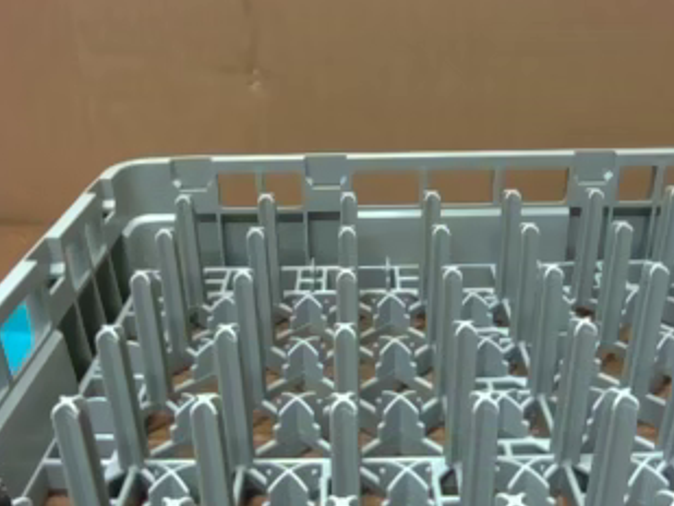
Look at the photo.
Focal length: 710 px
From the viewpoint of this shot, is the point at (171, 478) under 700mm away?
yes
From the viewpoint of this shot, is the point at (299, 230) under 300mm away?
no
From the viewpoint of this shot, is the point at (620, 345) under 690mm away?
yes
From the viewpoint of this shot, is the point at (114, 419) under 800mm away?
yes
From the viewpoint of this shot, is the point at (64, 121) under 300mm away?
no
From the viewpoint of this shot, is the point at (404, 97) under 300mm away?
no
